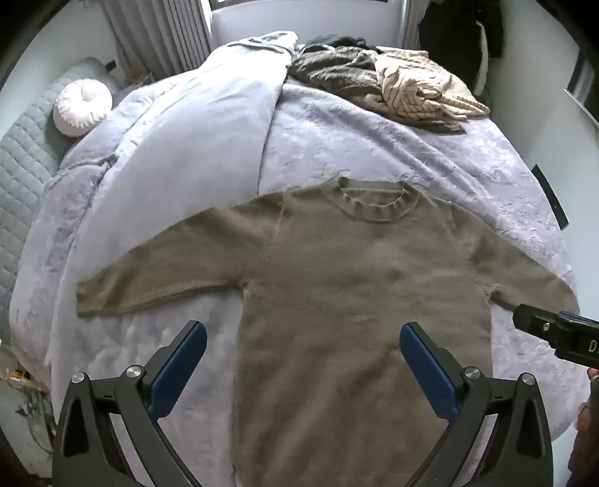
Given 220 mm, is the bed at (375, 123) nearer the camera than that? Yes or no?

No.

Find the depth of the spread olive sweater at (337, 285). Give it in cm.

Approximately 35.5 cm.

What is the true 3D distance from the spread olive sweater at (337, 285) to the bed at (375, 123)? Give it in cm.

It comes to 40.3 cm.

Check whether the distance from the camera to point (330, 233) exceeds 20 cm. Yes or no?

Yes.

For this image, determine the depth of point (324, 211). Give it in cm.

It's roughly 41.5 cm from the lens.

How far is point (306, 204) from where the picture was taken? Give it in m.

Around 0.424 m.

